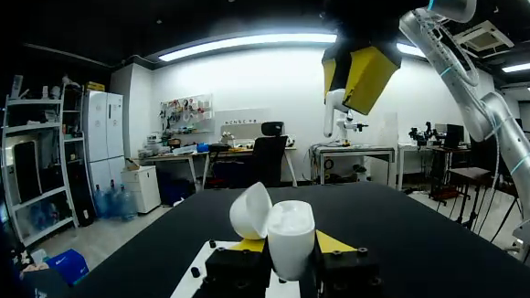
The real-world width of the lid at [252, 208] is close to 2.3 centimeters.
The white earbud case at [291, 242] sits 9.1 centimeters from the camera.
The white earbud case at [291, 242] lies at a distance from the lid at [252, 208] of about 3.1 centimeters.
